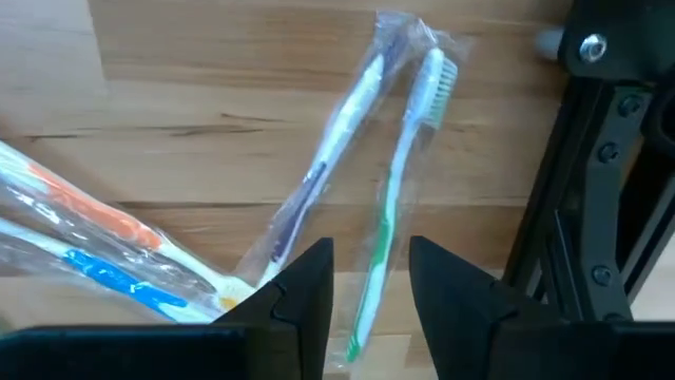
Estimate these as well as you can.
If the gripper must move toward the black frame rail @ 591,212, should it shift left or right in the camera image?
right
In the camera view, which side of the black frame rail @ 591,212, left or right, faces toward the gripper?
left
